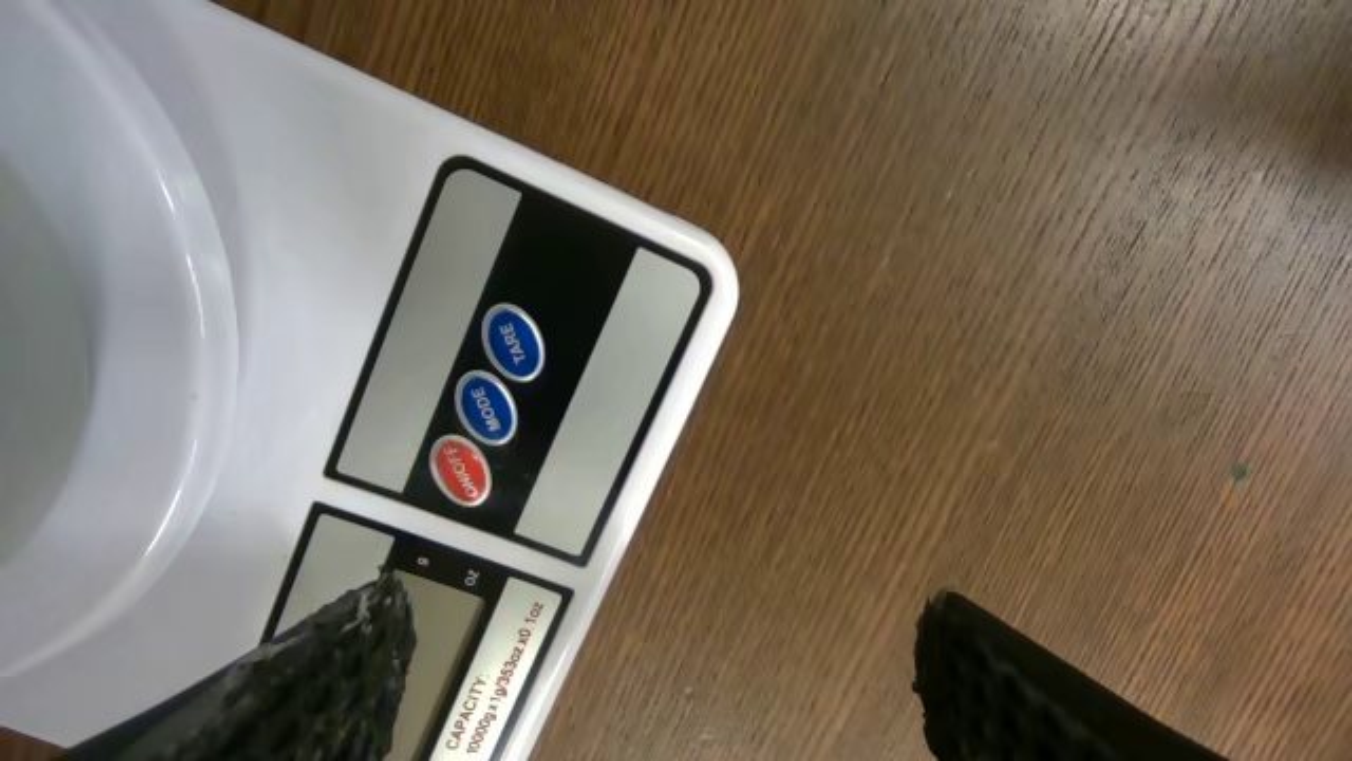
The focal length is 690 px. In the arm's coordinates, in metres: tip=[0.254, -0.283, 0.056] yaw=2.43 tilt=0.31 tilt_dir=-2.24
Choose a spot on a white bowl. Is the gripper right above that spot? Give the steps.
White bowl: at (119, 351)
Going straight down, the gripper lands at: (677, 486)
Offset right in the picture: about -0.093 m
Offset up in the picture: about 0.035 m
Picture right, in the arm's axes = (cos(yaw), sin(yaw)) = (cos(2.43), sin(2.43)) = (-0.757, 0.653)
Picture up, in the arm's axes = (-sin(yaw), cos(yaw)) = (-0.653, -0.757)
Move = offset right * picture right + offset up * picture up = -0.093 * (-0.757, 0.653) + 0.035 * (-0.653, -0.757) = (0.048, -0.087) m
Goal = tip + move = (0.254, -0.283) + (0.048, -0.087) = (0.302, -0.370) m
Length of the move = sqrt(0.048^2 + (-0.087)^2) = 0.099 m
Lined up (within 0.02 m)? 0.099 >= 0.02, so no
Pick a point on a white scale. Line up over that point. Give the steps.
White scale: at (364, 335)
Going straight down, the gripper lands at: (677, 486)
Offset right in the picture: about -0.060 m
Offset up in the picture: about 0.036 m
Picture right, in the arm's axes = (cos(yaw), sin(yaw)) = (cos(2.43), sin(2.43)) = (-0.757, 0.653)
Picture up, in the arm's axes = (-sin(yaw), cos(yaw)) = (-0.653, -0.757)
Move = offset right * picture right + offset up * picture up = -0.060 * (-0.757, 0.653) + 0.036 * (-0.653, -0.757) = (0.022, -0.066) m
Goal = tip + move = (0.254, -0.283) + (0.022, -0.066) = (0.276, -0.349) m
Length of the move = sqrt(0.022^2 + (-0.066)^2) = 0.070 m
Lined up before the move (within 0.02 m)? 0.070 >= 0.02, so no
